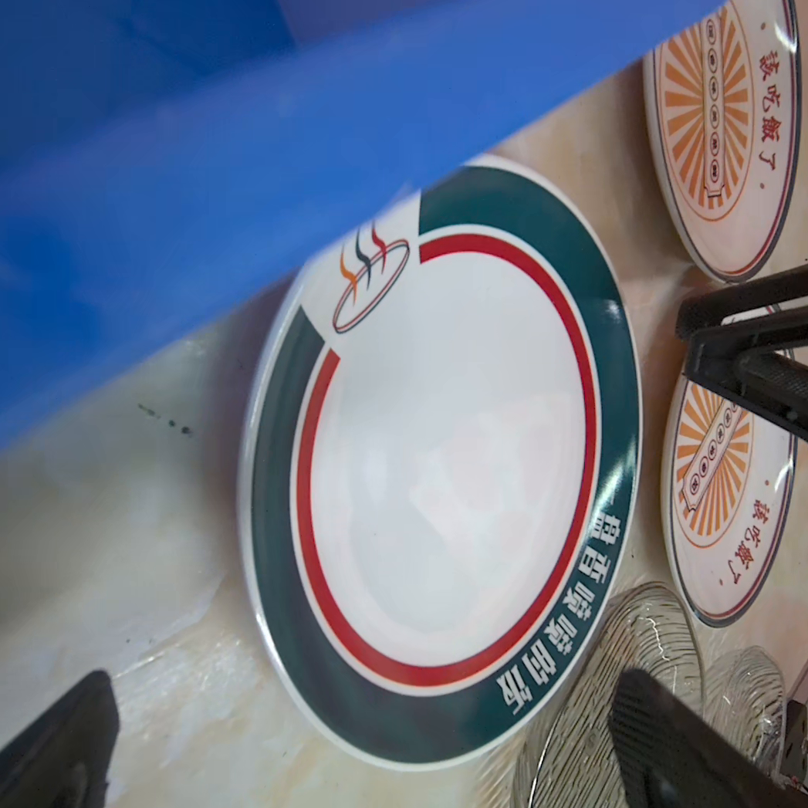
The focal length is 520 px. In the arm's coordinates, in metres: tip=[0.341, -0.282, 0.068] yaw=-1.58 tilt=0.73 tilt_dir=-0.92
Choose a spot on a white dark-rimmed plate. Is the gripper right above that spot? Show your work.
White dark-rimmed plate: at (437, 463)
Going straight down, the gripper lands at: (269, 617)
Gap right in the picture ≈ 0.073 m
Gap up in the picture ≈ 0.027 m
Picture right, in the arm's axes = (cos(yaw), sin(yaw)) = (cos(-1.58), sin(-1.58)) = (-0.009, -1.000)
Picture up, in the arm's axes = (-sin(yaw), cos(yaw)) = (1.000, -0.009)
Move = gap right * picture right + gap up * picture up = 0.073 * (-0.009, -1.000) + 0.027 * (1.000, -0.009) = (0.026, -0.073) m
New position = tip + move = (0.341, -0.282) + (0.026, -0.073) = (0.367, -0.355) m
Length of the move = sqrt(0.026^2 + (-0.073)^2) = 0.077 m
Lined up (within 0.02 m)? 0.077 >= 0.02, so no
